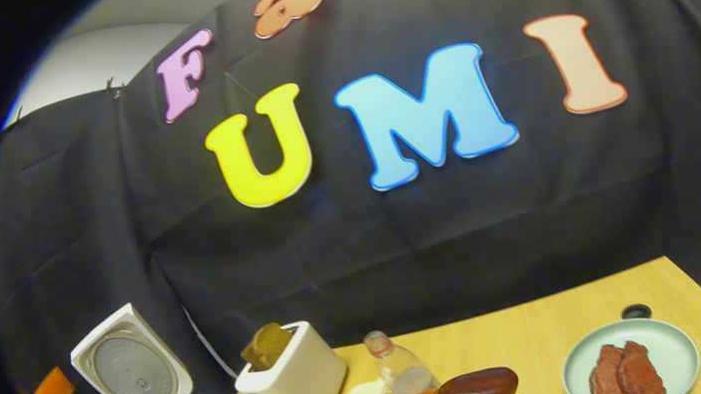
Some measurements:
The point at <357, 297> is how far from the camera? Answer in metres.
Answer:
0.810
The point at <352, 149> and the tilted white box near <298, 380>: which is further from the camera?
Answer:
point at <352, 149>
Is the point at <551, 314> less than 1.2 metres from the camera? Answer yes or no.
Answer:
Yes.
